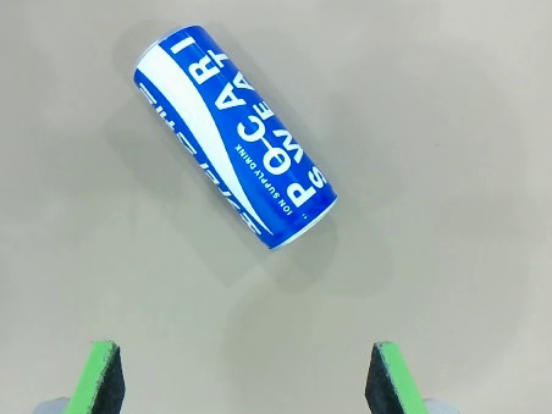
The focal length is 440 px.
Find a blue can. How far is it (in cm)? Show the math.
Pixel: (236, 155)
Edge pixels: (197, 163), (268, 106)
Apparent size = √((268 - 197)² + (163 - 106)²) = 91 px
Real size ≈ 5.1 cm
Depth = focal length · real size / apparent size = 440 · 5.1 / 91 = 24.7 cm
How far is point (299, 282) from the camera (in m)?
0.285
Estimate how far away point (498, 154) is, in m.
0.284
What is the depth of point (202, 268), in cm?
28.1
